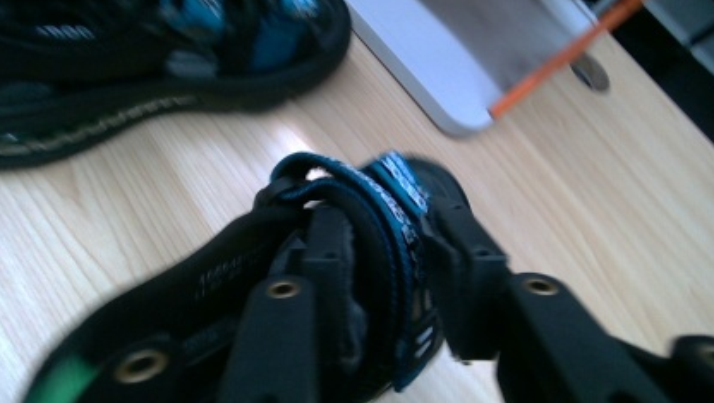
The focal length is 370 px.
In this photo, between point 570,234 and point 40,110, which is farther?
point 570,234

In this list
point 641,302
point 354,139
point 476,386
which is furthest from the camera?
point 641,302

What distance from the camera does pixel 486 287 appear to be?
72 mm

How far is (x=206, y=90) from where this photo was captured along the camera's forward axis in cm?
17.2

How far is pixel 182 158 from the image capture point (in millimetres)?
176

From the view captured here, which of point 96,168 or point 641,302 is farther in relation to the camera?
point 641,302

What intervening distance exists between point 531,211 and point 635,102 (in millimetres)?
211

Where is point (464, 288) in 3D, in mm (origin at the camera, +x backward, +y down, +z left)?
(-74, 17, -21)

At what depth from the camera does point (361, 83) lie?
0.774 feet

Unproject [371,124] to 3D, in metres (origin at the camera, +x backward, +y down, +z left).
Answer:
(-0.226, -0.047, -0.009)

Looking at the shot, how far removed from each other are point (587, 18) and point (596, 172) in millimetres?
181

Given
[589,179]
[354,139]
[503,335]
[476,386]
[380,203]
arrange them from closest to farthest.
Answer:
[503,335]
[380,203]
[476,386]
[354,139]
[589,179]

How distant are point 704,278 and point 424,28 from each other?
11.20 inches

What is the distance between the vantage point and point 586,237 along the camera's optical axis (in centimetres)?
25.6

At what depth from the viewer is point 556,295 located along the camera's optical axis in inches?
2.54

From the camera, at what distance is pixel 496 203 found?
238 millimetres

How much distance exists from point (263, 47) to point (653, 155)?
13.54 inches

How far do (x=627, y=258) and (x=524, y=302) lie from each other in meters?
0.258

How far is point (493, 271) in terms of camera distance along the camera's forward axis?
0.071 metres

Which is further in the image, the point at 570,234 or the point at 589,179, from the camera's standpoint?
the point at 589,179

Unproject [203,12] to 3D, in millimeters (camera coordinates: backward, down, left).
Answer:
(-126, -64, 52)

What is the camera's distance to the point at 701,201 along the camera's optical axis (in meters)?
0.326

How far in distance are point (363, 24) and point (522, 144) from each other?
0.140m
